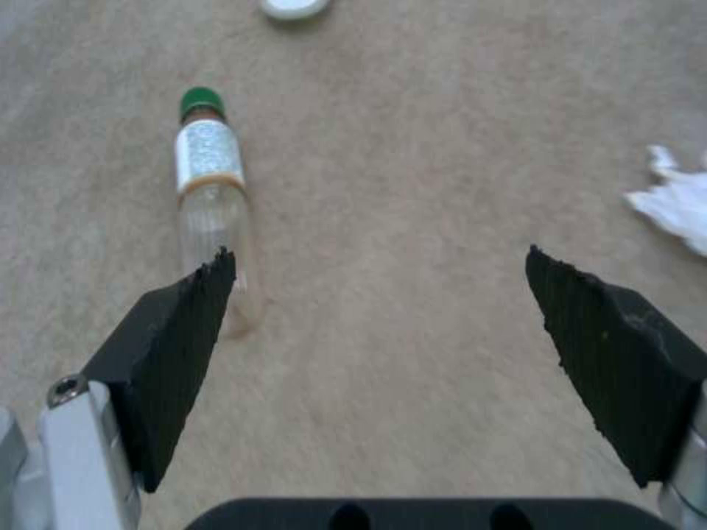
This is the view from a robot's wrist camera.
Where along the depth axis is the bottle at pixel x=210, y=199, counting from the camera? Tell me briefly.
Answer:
The estimated depth of the bottle at pixel x=210, y=199 from the camera is 11.1 inches.
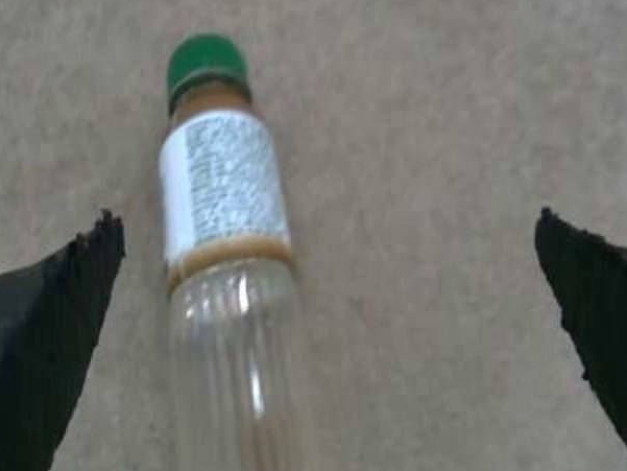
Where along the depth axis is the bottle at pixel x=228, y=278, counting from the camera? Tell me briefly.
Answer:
The estimated depth of the bottle at pixel x=228, y=278 from the camera is 7.6 inches.
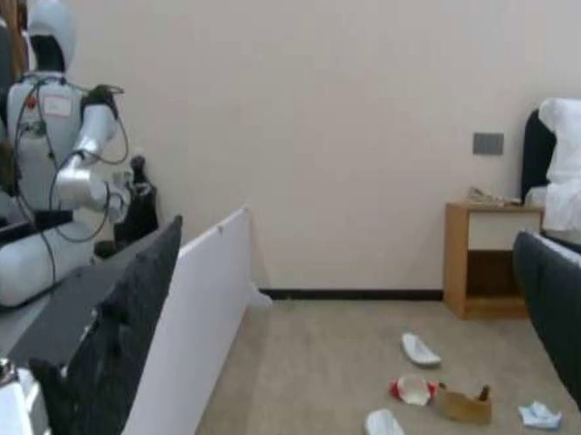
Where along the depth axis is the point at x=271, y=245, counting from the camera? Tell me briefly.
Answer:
The estimated depth of the point at x=271, y=245 from the camera is 97.0 inches.
